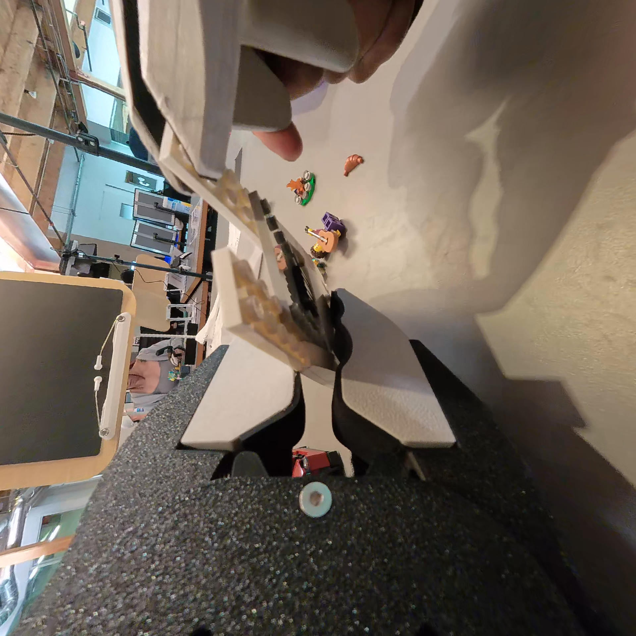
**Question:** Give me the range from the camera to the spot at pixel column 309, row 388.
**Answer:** approx. 22.9 centimeters

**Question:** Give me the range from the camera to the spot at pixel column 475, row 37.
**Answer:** approx. 13.4 centimeters

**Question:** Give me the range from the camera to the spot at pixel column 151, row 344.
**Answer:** approx. 232.6 centimeters

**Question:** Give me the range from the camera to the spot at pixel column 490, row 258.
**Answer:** approx. 11.6 centimeters

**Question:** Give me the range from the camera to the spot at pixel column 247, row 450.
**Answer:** approx. 6.5 centimeters

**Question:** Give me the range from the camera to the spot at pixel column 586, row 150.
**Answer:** approx. 9.4 centimeters

